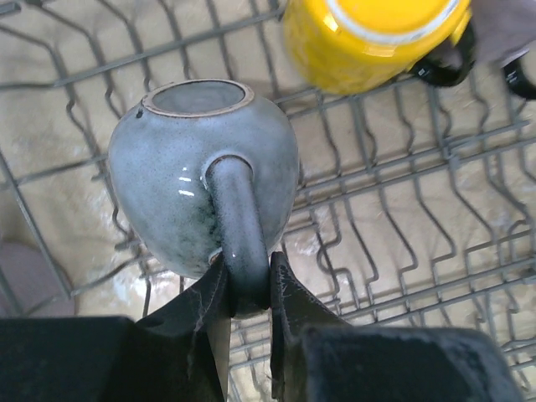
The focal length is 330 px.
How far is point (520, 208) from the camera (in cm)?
26.8
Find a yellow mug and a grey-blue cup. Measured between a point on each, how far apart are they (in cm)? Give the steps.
Yellow mug: pixel (348, 45), depth ≈ 15.2 cm
Grey-blue cup: pixel (203, 154), depth ≈ 13.5 cm
Gap across the image ≈ 8.4 cm
Depth gap = 15.2 - 13.5 = 1.7 cm
Total distance = √(gap across the image² + depth gap²) = √(8.4² + 1.7²) = 8.6 cm
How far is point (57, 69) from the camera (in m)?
0.23
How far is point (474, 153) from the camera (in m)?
0.26
